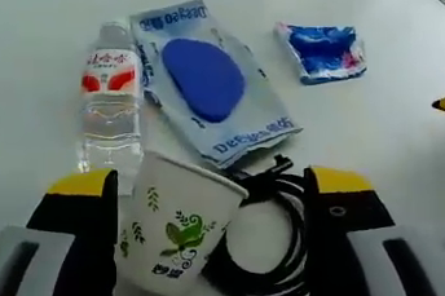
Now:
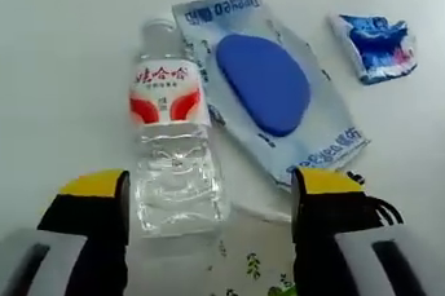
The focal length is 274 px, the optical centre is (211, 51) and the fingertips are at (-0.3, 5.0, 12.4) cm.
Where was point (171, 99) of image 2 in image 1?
[111, 75]
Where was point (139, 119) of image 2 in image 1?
[84, 90]
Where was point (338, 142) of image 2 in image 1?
[268, 129]
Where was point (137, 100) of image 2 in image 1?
[86, 76]
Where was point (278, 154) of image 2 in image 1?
[207, 134]
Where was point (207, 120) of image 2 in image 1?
[140, 95]
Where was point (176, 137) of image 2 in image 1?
[111, 103]
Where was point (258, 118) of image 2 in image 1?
[194, 106]
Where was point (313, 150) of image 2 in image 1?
[240, 133]
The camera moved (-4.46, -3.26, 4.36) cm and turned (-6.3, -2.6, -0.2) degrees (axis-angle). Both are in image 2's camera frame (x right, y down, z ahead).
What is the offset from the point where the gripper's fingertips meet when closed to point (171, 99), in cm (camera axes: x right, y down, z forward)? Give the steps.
Same point in image 1: (111, 75)
Lens distortion: small
With the camera's turn undone = (111, 75) rotated by (6.3, 2.6, 0.2) degrees = (125, 44)
Disparity in y = 44 - 99 = -55 px
Pixels from centre = 44 - 51 = -7 px
Depth = (focal length * move down - pixels from centre * move ahead) / disparity = (274 * (-3.26) - (-7) * 4.36) / (-55) = (-893.24 - (-30.52)) / (-55) = -862.72 / (-55) = 15.7 cm
Right of the camera = (x - centre x) * depth / focal length = (171 - 211) * 15.7 / 274 = -2.3 cm
Down from the camera = (y - centre y) * depth / focal length = (99 - 51) * 15.7 / 274 = 2.8 cm
Offset = (right, down, depth) - fingertips = (-2.3, 2.8, 15.7) - (-0.3, 5.0, 12.4) = (-2.0, -2.2, 3.3) cm
Between the fingers? no
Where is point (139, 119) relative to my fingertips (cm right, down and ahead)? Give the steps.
Same point in image 1: (84, 90)
Lens distortion: large, but it mostly cancels out here
With the camera's turn undone = (84, 90) rotated by (6.3, 2.6, 0.2) degrees = (100, 59)
Disparity in y = 59 - 119 = -60 px
Pixels from centre = 59 - 51 = 8 px
Depth = (focal length * move down - pixels from centre * move ahead) / disparity = (274 * (-3.26) - 8 * 4.36) / (-60) = (-893.24 - 34.88) / (-60) = -928.12 / (-60) = 15.5 cm
Right of the camera ≈ -4.3 cm
Down from the camera ≈ 4.0 cm
Offset = (right, down, depth) - fingertips = (-4.3, 4.0, 15.5) - (-0.3, 5.0, 12.4) = (-4.0, -1.0, 3.1) cm
Between the fingers? no
